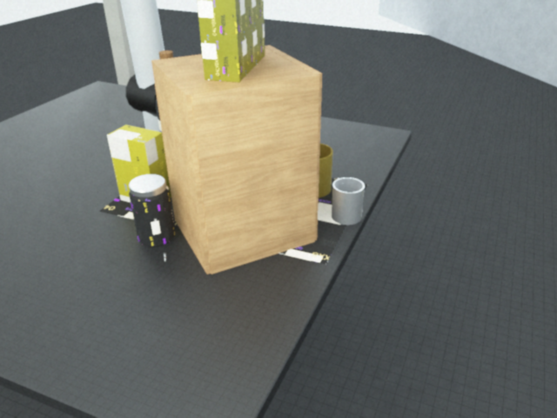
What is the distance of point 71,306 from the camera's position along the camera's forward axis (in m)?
0.880

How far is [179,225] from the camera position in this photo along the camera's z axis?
42.10 inches

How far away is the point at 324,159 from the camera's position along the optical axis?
1.124m

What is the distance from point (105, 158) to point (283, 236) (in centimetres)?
63.5

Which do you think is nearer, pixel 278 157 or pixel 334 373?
pixel 278 157

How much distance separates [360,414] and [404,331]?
13.99 inches

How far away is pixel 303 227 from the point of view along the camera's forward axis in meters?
0.992

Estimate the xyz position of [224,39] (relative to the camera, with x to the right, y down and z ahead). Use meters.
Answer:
(-0.082, -0.260, 0.778)

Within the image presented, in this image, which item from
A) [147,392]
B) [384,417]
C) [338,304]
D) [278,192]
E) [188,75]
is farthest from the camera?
[338,304]

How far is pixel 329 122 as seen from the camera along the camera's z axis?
155.7cm

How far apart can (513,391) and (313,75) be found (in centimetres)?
113.7

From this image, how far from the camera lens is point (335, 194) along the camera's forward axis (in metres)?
1.054

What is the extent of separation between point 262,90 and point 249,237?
27.9 cm

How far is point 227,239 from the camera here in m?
0.922

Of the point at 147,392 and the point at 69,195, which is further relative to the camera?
the point at 69,195

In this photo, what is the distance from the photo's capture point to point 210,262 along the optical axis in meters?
0.930

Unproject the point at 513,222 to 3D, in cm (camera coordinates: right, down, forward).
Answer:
(102.8, 5.9, 216.0)
